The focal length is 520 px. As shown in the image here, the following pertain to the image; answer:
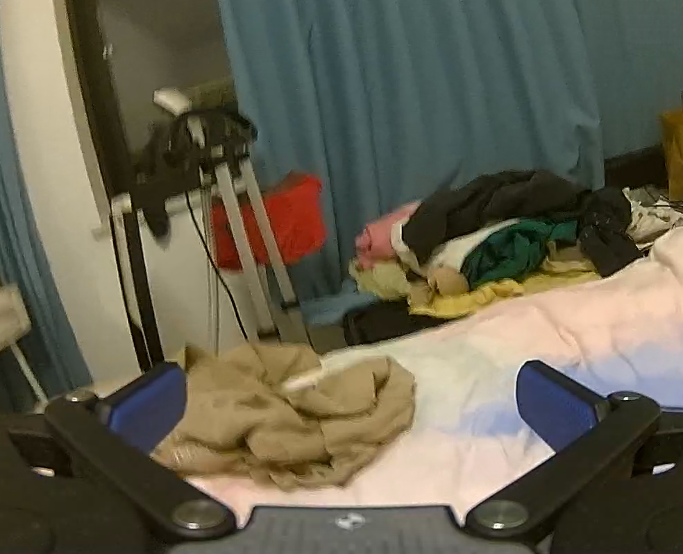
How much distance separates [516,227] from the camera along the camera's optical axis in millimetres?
1191

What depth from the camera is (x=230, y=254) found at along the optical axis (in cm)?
126.3

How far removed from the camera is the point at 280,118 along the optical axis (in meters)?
1.578

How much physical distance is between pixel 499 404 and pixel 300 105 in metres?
1.299

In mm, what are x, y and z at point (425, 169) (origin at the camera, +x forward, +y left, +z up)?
(1621, -269, 346)

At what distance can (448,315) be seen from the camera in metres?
1.185

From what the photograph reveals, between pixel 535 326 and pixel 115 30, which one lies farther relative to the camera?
pixel 115 30

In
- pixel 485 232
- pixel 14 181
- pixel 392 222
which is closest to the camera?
pixel 485 232

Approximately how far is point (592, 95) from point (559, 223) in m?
0.588

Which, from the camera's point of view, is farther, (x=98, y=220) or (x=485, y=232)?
(x=98, y=220)

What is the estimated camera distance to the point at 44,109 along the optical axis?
168.5cm

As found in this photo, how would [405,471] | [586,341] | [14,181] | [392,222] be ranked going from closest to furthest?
1. [405,471]
2. [586,341]
3. [392,222]
4. [14,181]

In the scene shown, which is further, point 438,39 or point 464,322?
point 438,39

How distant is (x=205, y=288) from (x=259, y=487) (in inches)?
55.90

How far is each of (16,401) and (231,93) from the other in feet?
5.004

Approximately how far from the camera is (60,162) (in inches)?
68.30

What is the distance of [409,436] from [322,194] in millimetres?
1210

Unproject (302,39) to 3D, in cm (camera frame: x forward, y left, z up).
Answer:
(151.7, 12.6, 75.7)

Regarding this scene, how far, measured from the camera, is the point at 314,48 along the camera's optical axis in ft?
5.070

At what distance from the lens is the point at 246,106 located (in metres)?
1.513

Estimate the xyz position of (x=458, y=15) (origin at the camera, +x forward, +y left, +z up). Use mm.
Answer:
(1473, -375, 837)

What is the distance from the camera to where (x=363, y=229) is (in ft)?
5.422

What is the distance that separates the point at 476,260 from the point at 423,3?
0.889m
